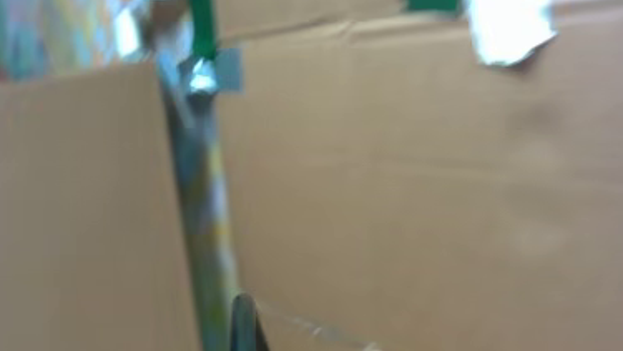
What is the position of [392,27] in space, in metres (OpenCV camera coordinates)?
(0.061, -0.113, 0.433)

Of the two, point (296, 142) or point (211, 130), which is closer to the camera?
point (296, 142)

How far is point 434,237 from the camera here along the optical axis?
44.3 centimetres

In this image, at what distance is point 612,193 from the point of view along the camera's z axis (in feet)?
1.137

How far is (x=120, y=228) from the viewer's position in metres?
0.562

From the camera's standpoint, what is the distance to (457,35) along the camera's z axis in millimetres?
398

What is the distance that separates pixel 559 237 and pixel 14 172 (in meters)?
0.460

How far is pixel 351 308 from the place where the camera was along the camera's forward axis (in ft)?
1.746

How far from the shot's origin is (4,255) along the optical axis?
48.1 centimetres

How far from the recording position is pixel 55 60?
3.188 feet

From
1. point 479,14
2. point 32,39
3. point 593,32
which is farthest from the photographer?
point 32,39

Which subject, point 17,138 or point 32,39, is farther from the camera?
point 32,39

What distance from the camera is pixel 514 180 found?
1.273 ft

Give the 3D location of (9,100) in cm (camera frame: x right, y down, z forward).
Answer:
(-28.1, -7.0, 47.7)

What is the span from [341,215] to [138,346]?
28.4cm

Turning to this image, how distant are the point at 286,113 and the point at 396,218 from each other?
155 mm

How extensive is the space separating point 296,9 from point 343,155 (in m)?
0.139

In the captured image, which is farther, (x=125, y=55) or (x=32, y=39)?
(x=32, y=39)

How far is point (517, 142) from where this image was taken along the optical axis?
38.2 centimetres

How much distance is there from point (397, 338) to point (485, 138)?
0.674 ft

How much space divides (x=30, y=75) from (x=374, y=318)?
937 mm

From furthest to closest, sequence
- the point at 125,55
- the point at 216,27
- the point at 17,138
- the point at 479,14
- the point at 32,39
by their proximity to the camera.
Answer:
1. the point at 32,39
2. the point at 125,55
3. the point at 216,27
4. the point at 17,138
5. the point at 479,14

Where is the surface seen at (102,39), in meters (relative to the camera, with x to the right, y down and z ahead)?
(-0.322, -0.209, 0.810)
